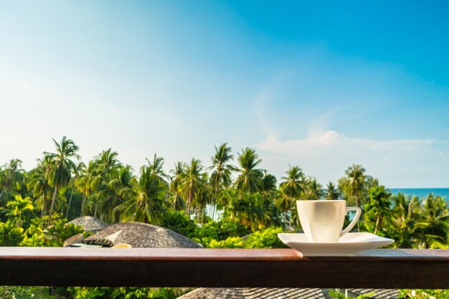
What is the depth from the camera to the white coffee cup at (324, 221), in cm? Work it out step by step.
Opposite edges: (297, 213), (360, 213)
Physical size across the line of sight: about 19.6 cm
Size in pixels = 360 - 297 = 63 px
Focal length: about 320 px
Depth = focal length * physical size / size in pixels = 320 * 19.6 / 63 = 99.6 cm
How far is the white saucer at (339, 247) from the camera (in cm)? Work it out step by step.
Opposite edges: (282, 242), (394, 241)
Physical size across the line of sight: about 31.3 cm
Size in pixels = sqrt((394 - 282)^2 + (242 - 241)^2) = 112 px
Depth = focal length * physical size / size in pixels = 320 * 31.3 / 112 = 89.4 cm
